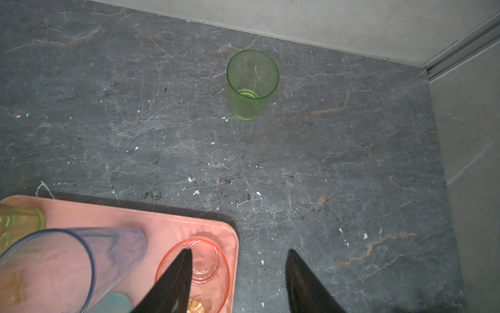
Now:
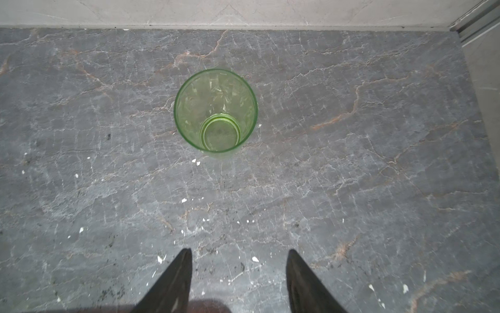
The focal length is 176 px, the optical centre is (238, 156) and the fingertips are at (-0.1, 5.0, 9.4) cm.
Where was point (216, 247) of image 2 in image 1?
[231, 179]
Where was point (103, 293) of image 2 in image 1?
[145, 194]
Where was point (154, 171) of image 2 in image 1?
[194, 119]
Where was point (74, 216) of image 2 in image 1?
[133, 138]
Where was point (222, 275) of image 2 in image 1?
[233, 199]
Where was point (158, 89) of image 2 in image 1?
[205, 65]
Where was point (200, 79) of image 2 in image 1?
[245, 55]
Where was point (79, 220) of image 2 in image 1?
[136, 141]
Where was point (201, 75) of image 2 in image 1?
[246, 53]
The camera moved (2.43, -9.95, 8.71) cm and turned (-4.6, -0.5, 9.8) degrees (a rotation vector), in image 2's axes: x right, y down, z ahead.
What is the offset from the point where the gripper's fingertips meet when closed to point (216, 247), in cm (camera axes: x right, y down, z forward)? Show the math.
In image 1: (231, 179)
Lens distortion: small
With the camera's turn undone = (231, 179) rotated by (4.6, 0.5, -9.8) degrees = (235, 166)
Parallax in y = 166 − 247 = -81 px
Pixels from centre = 166 − 156 = 10 px
Depth = (focal length × move down − pixels from centre × move ahead) / parallax = (176 × (-9.95) − 10 × 8.71) / (-81) = (-1751.2 − 87.1) / (-81) = -1838.3 / (-81) = 22.7 cm
Right of the camera ≈ -2.8 cm
Down from the camera ≈ 11.0 cm
Offset = (right, down, depth) − fingertips = (-2.8, 11.0, 22.7) − (-0.1, 5.0, 9.4) = (-2.7, 6.0, 13.3) cm
Between the fingers? no
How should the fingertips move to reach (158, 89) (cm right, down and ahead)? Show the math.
In image 1: (205, 65)
Lens distortion: small, but non-square pixels can throw off triangulation
Depth by eye ≈ 27.3 cm
Right of the camera ≈ -12.5 cm
Down from the camera ≈ -9.8 cm
Offset = (right, down, depth) − fingertips = (-12.5, -9.8, 27.3) − (-0.1, 5.0, 9.4) = (-12.4, -14.8, 17.9) cm
Between the fingers? no
